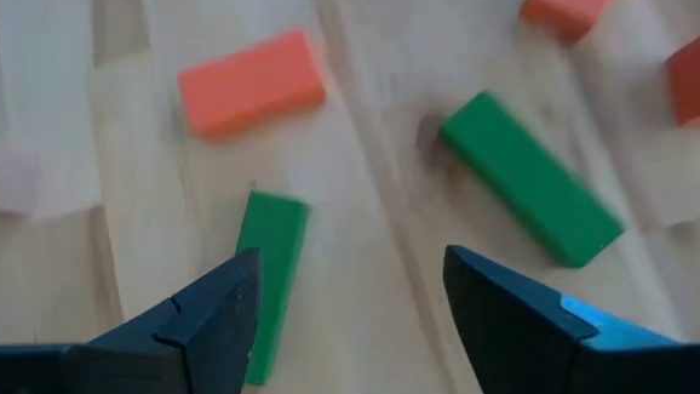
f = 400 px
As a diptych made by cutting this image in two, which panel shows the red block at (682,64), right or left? right
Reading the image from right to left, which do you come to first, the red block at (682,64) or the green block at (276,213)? the red block
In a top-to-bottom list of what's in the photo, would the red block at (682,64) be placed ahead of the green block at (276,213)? yes
